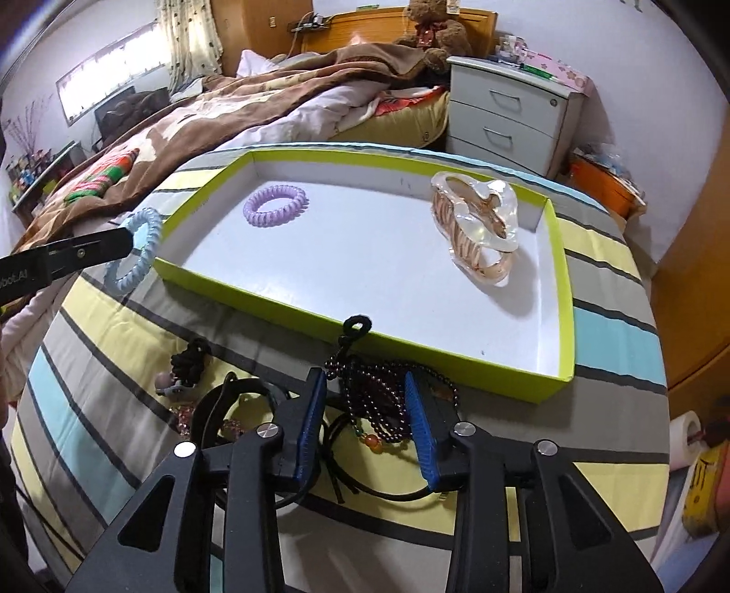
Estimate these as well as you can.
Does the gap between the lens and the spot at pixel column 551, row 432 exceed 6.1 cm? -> Yes
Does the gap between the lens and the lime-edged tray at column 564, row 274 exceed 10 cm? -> Yes
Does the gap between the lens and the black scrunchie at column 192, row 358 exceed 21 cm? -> No
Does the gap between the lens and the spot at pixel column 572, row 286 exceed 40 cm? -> No
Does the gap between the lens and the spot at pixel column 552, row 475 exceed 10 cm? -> No
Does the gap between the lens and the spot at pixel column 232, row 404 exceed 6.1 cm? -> Yes
